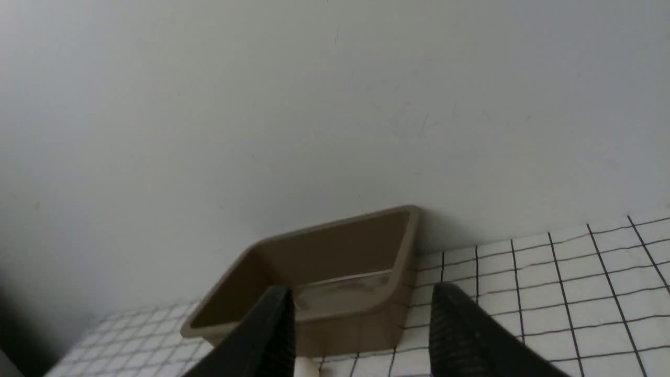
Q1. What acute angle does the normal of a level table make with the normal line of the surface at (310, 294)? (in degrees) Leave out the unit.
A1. 1

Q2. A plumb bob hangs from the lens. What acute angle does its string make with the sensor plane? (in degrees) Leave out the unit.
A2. 18

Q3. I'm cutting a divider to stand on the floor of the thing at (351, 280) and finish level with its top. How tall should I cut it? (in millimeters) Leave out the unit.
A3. 93

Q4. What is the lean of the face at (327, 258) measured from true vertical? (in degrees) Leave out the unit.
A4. 1

